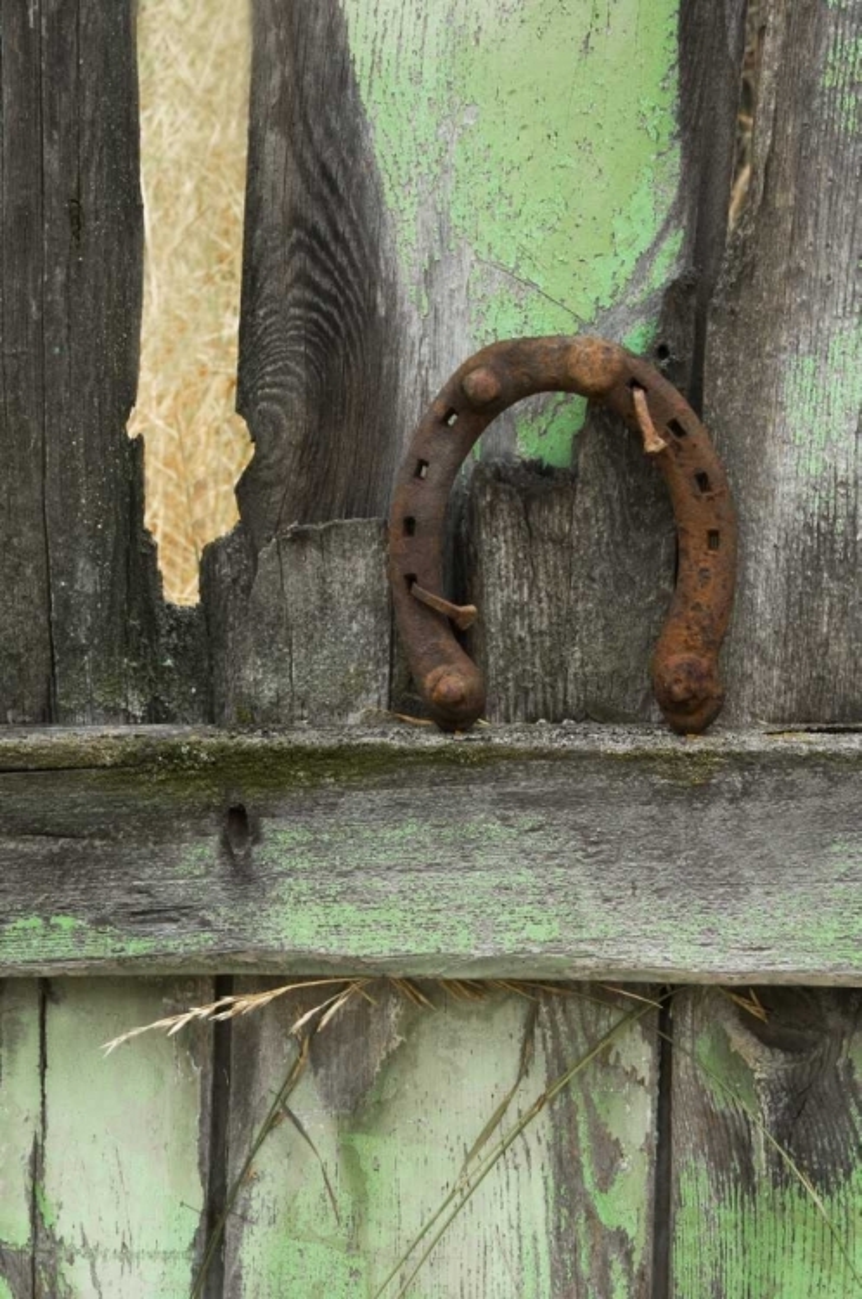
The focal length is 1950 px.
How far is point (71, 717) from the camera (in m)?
0.788
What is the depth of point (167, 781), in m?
0.737
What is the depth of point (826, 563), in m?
0.749
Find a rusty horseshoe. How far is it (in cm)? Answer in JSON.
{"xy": [660, 440], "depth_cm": 71.4}
